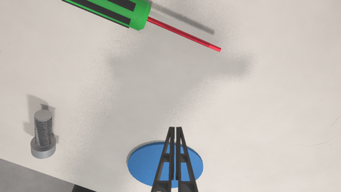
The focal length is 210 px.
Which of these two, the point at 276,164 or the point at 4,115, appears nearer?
the point at 4,115

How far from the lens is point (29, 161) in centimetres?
28.5

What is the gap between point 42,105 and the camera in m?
0.222

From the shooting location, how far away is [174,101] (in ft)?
0.702

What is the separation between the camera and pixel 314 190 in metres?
0.311

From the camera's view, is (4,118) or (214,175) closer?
(4,118)

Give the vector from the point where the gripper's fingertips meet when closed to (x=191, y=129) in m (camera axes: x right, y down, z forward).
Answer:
(0.020, 0.015, 0.088)

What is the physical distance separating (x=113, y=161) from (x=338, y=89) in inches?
10.30

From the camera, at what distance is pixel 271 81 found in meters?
0.196

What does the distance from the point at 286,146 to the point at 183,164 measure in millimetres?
125

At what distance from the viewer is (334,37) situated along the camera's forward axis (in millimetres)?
169

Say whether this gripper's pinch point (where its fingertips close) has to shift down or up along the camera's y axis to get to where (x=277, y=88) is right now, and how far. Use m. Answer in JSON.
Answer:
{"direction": "up", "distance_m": 0.030}

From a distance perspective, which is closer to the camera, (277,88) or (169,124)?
(277,88)

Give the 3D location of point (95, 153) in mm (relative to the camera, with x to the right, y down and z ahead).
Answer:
(-95, 72, 270)

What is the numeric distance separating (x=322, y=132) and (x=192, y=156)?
0.147 meters

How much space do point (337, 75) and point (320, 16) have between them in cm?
6.3

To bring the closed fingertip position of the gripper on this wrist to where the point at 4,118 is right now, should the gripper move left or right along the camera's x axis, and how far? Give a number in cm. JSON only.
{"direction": "left", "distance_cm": 18.5}

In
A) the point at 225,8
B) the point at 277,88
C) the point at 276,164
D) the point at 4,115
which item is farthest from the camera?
the point at 276,164

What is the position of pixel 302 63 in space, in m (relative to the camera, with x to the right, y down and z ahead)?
(0.114, -0.028, 0.184)

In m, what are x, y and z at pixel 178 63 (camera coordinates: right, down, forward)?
(0.007, -0.028, 0.188)

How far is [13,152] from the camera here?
0.898 ft

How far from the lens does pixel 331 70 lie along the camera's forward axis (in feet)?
0.616

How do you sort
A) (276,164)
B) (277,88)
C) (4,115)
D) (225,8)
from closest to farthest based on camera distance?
(225,8) → (277,88) → (4,115) → (276,164)

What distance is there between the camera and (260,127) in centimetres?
23.4

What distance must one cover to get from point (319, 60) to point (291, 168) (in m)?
0.161

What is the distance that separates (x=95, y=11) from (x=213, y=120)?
15.3 centimetres

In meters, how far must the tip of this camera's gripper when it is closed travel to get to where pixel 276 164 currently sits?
0.194
